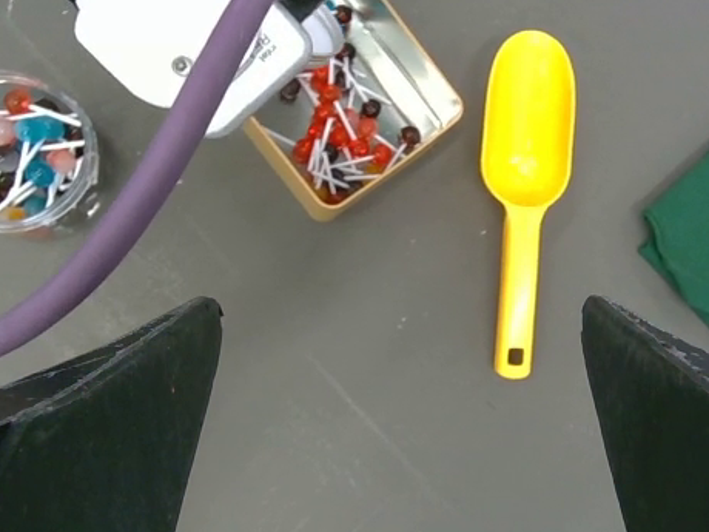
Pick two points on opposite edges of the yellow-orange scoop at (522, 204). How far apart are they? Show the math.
Actual size ~ 23.2 cm
Opposite edges: (509, 378), (536, 31)
Size in the image = sqrt((536 - 509)**2 + (378 - 31)**2) = 348 px
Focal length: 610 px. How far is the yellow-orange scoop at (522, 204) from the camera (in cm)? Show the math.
Distance from the camera = focal length * actual size / size in the image = 610 * 23.2 / 348 = 40.7 cm
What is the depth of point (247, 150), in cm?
39.6
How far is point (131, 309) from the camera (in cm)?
36.3
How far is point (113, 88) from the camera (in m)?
0.380
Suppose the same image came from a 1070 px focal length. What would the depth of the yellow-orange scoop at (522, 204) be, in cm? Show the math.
Distance from the camera = focal length * actual size / size in the image = 1070 * 23.2 / 348 = 71.3 cm
